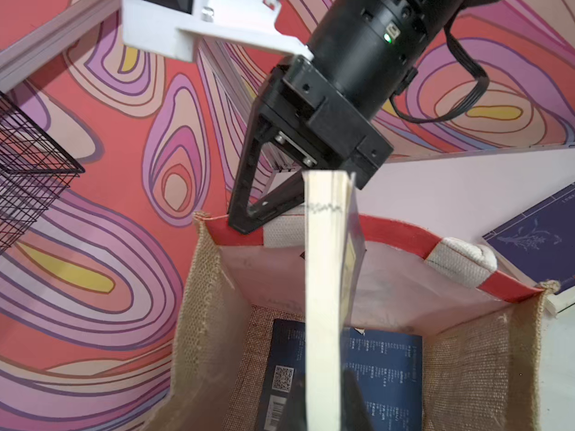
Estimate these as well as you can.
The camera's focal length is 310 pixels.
### Can you see whether the spot at pixel (369,88) or the spot at pixel (48,331) is farther from the camera?
the spot at pixel (48,331)

### Camera-to-spot at pixel (561,31) range? [millimeters]
419 mm

### Estimate how far from the lens the spot at pixel (380,65) is. [millimeters]
159 mm

### Using depth, how far is the spot at pixel (380,65) from the spot at pixel (319,209)? [millimeters]
118 mm

